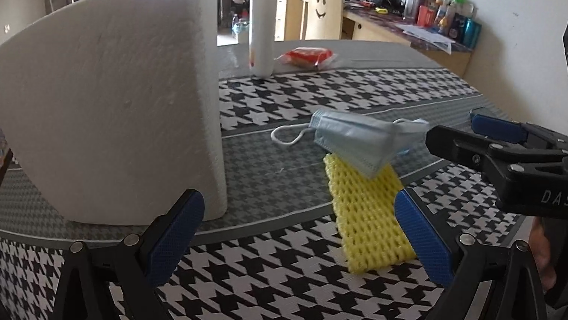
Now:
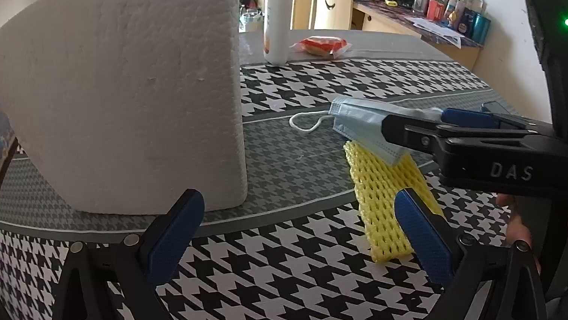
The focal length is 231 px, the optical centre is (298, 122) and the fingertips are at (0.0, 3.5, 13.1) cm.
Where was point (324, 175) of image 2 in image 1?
[303, 187]
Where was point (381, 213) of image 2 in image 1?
[358, 225]
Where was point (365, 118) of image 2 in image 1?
[343, 131]
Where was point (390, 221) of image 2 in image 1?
[368, 233]
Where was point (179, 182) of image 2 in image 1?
[158, 197]
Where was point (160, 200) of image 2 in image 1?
[141, 213]
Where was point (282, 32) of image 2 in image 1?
[266, 45]
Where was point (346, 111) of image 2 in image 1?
[326, 124]
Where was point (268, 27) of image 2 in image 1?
[253, 40]
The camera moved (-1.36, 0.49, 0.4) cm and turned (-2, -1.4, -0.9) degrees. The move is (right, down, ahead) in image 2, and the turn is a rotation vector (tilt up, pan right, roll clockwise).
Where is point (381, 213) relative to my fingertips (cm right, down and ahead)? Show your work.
In image 1: (358, 225)
Lens distortion: too large to triangulate
Estimated depth ≈ 15.0 cm
Right of the camera ≈ 5.9 cm
Down from the camera ≈ 6.5 cm
Offset = (right, down, depth) - fingertips = (5.9, 6.5, 15.0) - (0.0, 3.5, 13.1) = (5.9, 3.0, 1.9) cm
If I closed now, would that point be between the fingertips? no
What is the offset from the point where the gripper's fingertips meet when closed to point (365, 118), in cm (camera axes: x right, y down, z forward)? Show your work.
In image 1: (343, 131)
Lens distortion: too large to triangulate
Estimated depth ≈ 18.7 cm
Right of the camera ≈ 5.6 cm
Down from the camera ≈ -0.4 cm
Offset = (right, down, depth) - fingertips = (5.6, -0.4, 18.7) - (0.0, 3.5, 13.1) = (5.6, -3.9, 5.6) cm
If I closed now, would that point be between the fingertips? no
